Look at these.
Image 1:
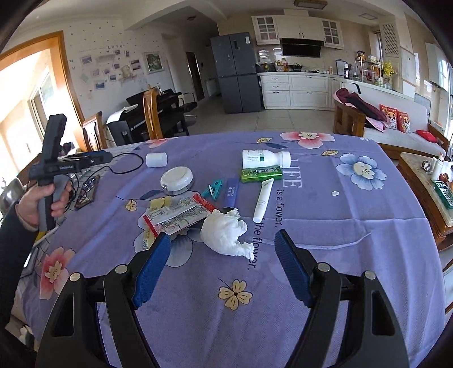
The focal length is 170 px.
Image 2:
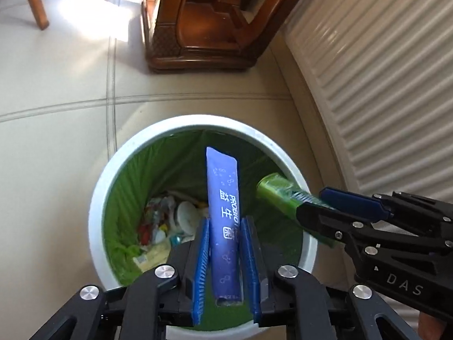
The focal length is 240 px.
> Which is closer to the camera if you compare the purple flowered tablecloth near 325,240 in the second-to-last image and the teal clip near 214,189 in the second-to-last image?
The purple flowered tablecloth
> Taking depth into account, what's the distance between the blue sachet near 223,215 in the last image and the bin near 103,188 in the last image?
About 14.5 centimeters
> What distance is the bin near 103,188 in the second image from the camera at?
About 20.8 centimeters
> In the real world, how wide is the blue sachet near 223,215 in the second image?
About 1.5 centimeters
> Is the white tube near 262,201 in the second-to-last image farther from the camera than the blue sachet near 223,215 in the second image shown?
Yes
